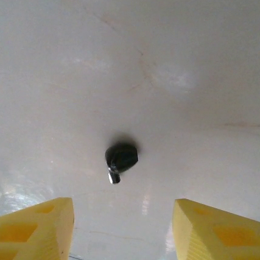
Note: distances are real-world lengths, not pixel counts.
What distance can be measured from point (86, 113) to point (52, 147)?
39 millimetres

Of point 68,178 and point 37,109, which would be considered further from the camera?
point 68,178

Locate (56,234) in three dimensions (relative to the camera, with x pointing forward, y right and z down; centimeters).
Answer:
(7.1, -2.2, 3.1)

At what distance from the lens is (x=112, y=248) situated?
22.2 centimetres

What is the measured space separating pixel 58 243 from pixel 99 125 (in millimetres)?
57

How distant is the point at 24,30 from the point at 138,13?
0.151 feet

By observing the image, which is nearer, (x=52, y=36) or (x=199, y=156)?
(x=52, y=36)

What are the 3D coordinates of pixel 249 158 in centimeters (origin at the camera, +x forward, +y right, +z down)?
(10.9, 5.3, 1.2)

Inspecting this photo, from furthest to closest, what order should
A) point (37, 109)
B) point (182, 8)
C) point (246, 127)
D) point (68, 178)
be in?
point (68, 178) > point (37, 109) > point (246, 127) > point (182, 8)

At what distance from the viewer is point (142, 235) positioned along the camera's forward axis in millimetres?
189

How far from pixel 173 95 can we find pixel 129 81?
18 mm

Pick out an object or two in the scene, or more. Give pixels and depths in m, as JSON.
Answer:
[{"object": "loose earbud", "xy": [121, 159], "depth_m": 0.117}, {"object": "desk", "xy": [17, 51], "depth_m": 0.098}]

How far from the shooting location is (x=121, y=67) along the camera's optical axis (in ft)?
0.303

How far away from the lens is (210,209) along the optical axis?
81 millimetres

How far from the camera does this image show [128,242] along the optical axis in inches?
8.06

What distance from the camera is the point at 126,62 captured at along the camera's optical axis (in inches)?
3.55

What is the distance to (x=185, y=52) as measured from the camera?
3.26 inches

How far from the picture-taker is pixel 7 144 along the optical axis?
0.482 ft
